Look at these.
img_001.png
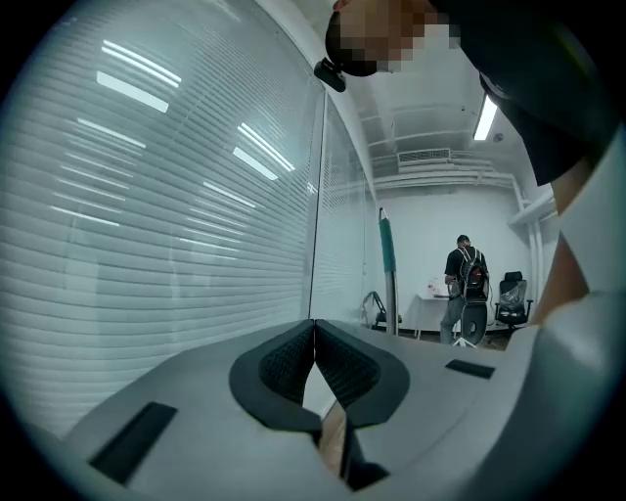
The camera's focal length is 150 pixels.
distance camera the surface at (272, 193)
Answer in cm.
38.6 cm
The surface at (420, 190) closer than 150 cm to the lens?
no
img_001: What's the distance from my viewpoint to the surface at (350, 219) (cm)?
102.4 cm
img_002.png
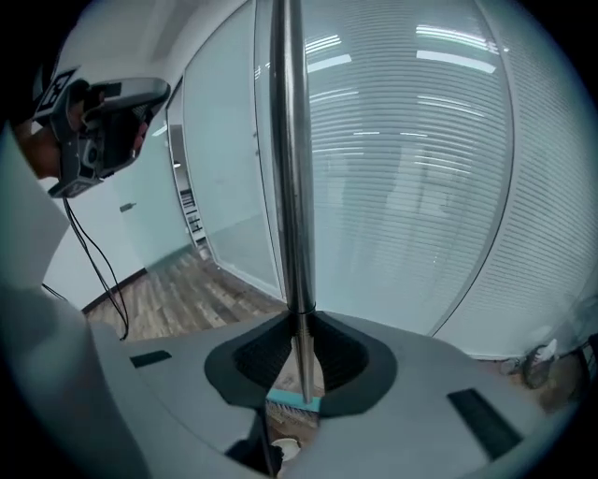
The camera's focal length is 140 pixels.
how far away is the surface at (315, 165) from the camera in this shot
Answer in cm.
50.6 cm
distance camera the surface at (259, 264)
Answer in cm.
99.0 cm
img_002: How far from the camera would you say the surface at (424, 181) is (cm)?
33.7 cm
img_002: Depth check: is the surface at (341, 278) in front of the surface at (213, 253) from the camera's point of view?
yes
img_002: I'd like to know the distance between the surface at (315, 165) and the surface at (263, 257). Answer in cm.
65.6 cm
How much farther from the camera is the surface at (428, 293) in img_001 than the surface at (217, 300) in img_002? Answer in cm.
108.7 cm
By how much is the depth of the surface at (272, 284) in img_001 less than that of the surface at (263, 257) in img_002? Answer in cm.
53.4 cm
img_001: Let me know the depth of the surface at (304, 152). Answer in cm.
52.4 cm
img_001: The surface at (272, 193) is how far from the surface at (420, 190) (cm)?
313.1 cm
